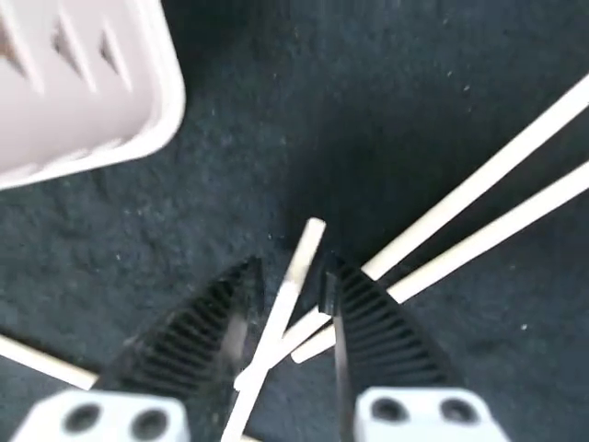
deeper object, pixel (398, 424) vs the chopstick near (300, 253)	the chopstick near (300, 253)
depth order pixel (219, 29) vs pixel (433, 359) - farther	pixel (219, 29)
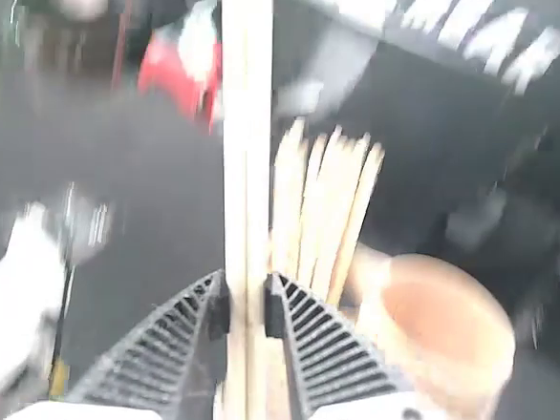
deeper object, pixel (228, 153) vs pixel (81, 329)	pixel (81, 329)
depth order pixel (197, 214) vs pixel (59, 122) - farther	pixel (59, 122)
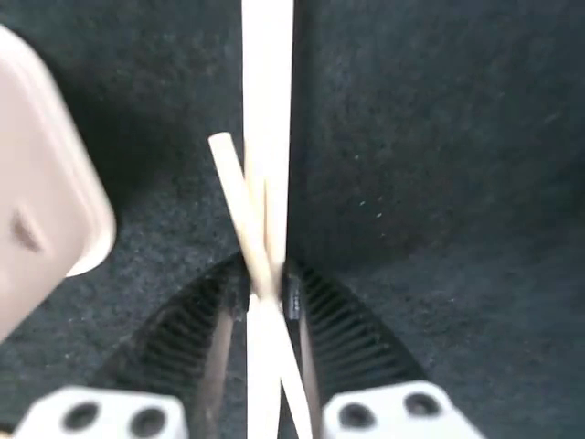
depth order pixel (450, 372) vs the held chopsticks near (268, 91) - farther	pixel (450, 372)
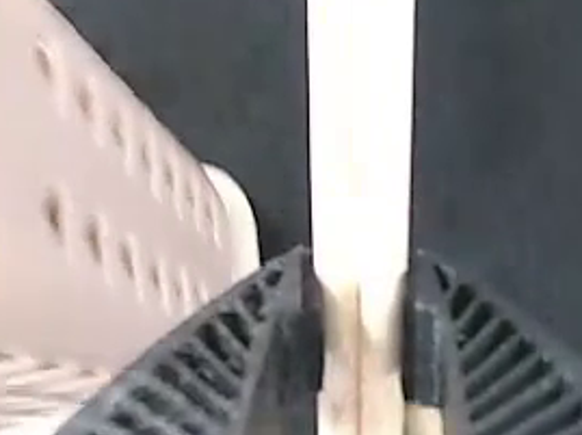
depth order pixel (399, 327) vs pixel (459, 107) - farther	pixel (459, 107)
